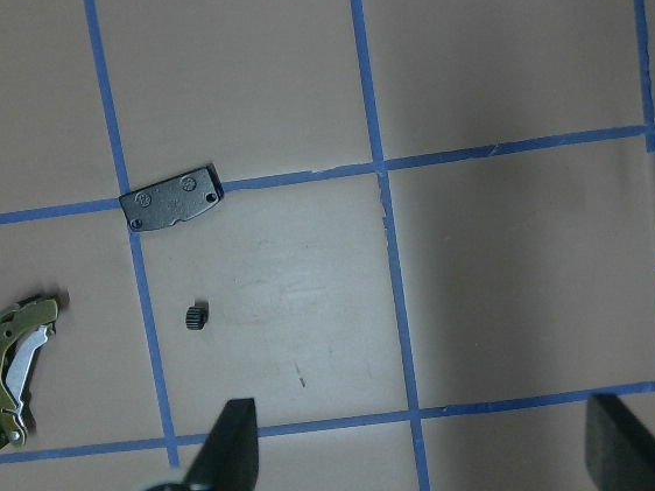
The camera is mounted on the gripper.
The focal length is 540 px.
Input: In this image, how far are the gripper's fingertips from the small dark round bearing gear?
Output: Around 38.6 centimeters, I'd say.
